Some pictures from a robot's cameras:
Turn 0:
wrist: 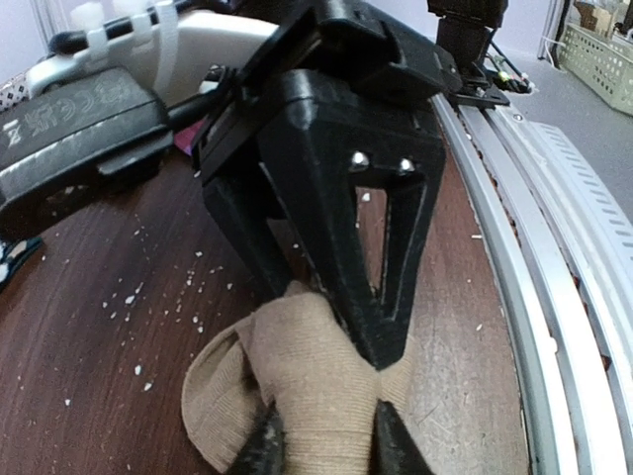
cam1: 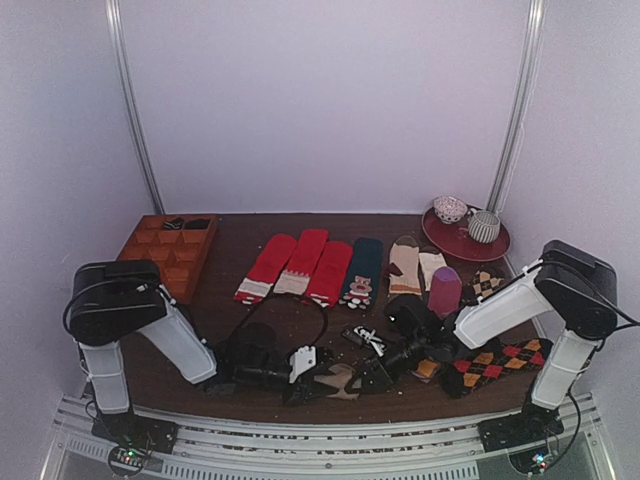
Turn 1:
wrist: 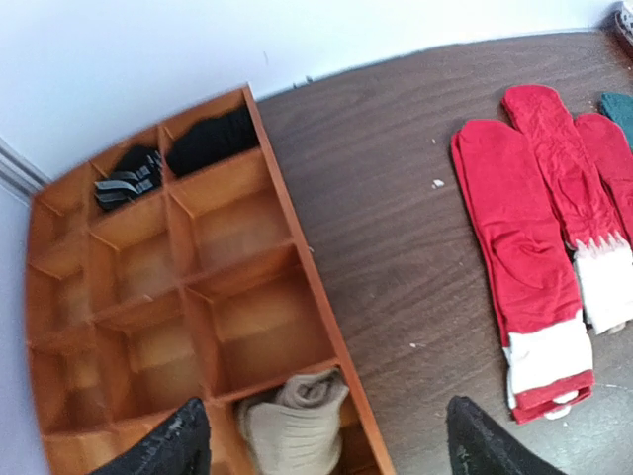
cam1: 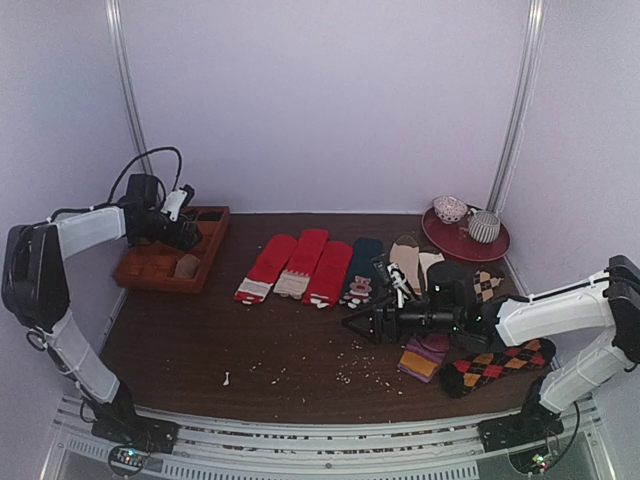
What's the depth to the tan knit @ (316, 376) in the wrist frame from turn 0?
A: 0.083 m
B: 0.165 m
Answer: A: 0.083 m
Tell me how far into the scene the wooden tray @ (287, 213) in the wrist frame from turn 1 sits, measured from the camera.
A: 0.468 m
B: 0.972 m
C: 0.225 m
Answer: C: 0.225 m
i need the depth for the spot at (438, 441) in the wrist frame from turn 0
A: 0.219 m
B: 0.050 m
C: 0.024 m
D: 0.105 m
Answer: D: 0.105 m
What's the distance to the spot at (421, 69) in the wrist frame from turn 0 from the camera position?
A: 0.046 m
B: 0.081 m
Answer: B: 0.081 m
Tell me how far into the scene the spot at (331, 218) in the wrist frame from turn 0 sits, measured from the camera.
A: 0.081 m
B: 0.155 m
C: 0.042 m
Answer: A: 0.081 m
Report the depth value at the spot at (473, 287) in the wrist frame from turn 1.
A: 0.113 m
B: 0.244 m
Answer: B: 0.244 m
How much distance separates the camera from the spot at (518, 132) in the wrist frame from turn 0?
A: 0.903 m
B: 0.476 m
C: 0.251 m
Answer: C: 0.251 m
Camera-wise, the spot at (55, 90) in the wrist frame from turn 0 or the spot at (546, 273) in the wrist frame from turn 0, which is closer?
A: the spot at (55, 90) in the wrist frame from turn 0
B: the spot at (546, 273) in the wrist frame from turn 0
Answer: A: the spot at (55, 90) in the wrist frame from turn 0
